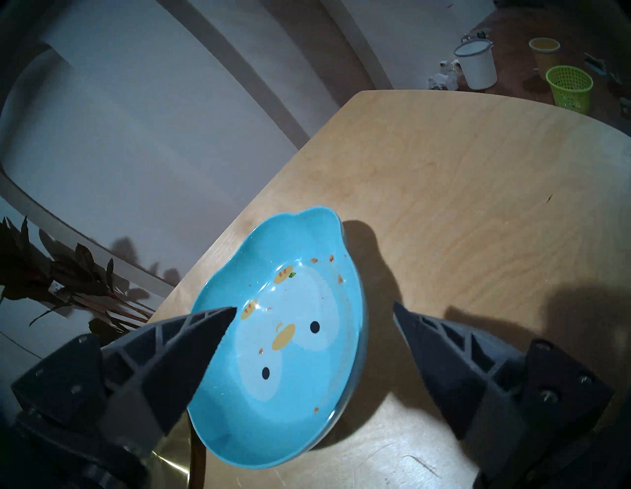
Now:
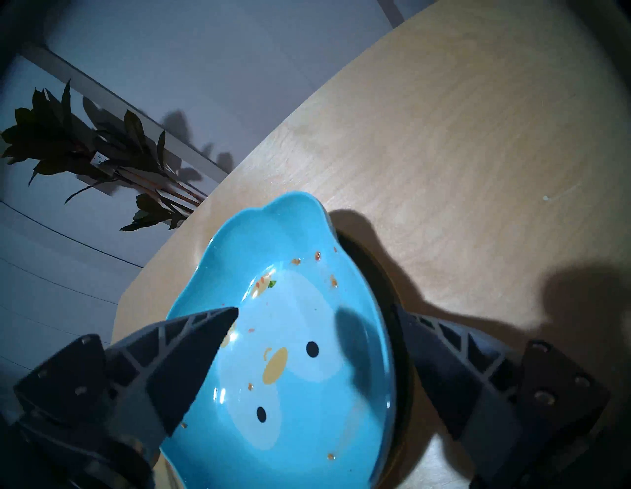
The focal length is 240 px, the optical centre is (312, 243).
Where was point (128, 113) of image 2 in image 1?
[79, 245]
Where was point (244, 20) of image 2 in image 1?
[176, 157]
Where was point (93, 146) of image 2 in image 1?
[50, 274]
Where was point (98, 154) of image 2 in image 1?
[54, 282]
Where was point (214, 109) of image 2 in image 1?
[157, 233]
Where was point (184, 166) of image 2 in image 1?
[131, 287]
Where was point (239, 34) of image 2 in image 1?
[173, 169]
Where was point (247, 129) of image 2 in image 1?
[190, 246]
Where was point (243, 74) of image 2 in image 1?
[181, 201]
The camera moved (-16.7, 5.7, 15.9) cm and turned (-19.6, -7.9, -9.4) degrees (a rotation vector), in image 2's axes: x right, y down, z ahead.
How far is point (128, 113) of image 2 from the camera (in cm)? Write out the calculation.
Match in image 1: (79, 245)
Lens distortion: too large to triangulate
Estimated depth ≈ 95.8 cm
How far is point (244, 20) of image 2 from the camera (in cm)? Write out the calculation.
Match in image 1: (176, 157)
Lens distortion: too large to triangulate
Estimated depth ≈ 100.6 cm
